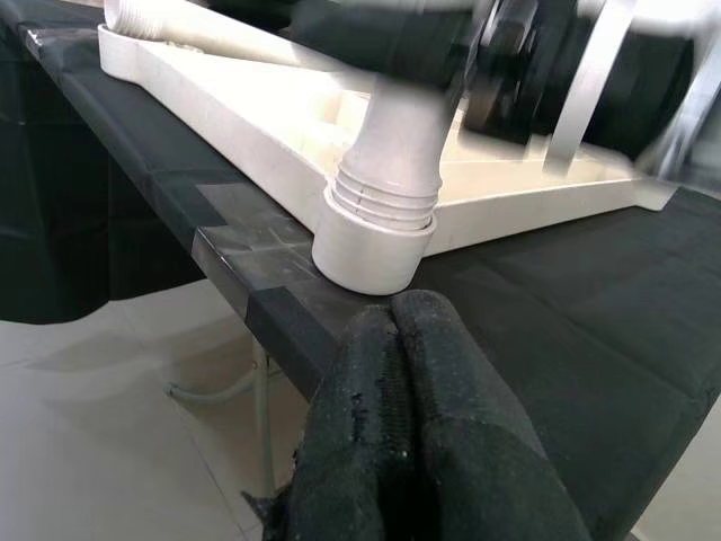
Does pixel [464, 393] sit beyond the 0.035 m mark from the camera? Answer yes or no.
yes

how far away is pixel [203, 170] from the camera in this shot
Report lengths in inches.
11.9 in

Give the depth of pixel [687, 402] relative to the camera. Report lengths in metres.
0.234 m

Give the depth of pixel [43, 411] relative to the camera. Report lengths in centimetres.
79.4 cm

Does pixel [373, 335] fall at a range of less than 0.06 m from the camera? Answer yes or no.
no

